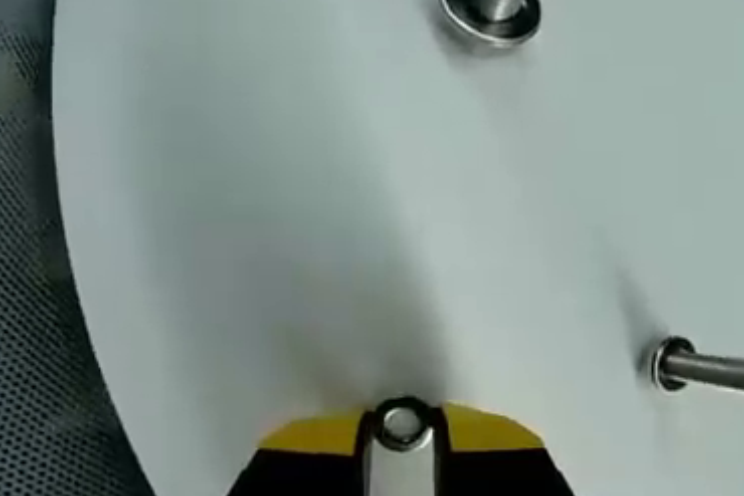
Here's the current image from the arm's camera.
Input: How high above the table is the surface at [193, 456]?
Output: 0.000 m
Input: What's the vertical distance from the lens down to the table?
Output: 0.135 m
